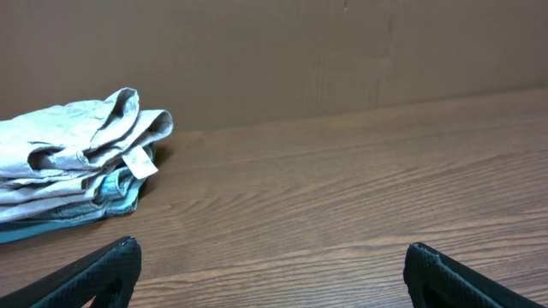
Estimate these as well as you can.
[INFO] the little white tag width: 3.1 cm
[INFO] the little white tag depth (from camera): 39.9 cm
[INFO] the little white tag length estimate: 4.5 cm
